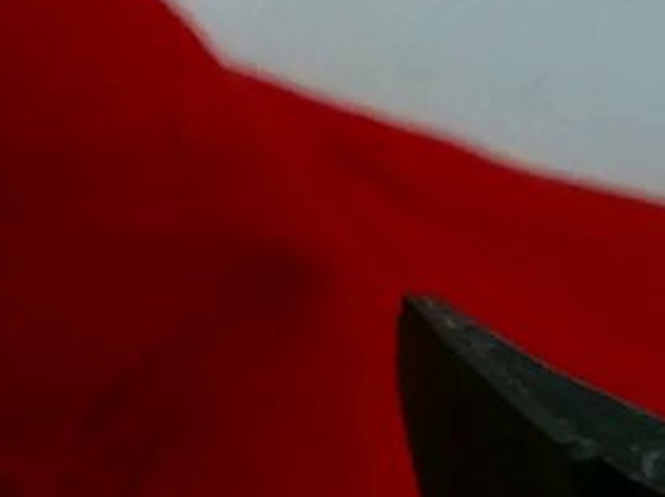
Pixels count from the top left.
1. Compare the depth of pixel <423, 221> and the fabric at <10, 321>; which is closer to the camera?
fabric at <10, 321>
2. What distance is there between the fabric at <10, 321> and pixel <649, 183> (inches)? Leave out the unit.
6
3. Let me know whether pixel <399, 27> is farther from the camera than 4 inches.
Yes
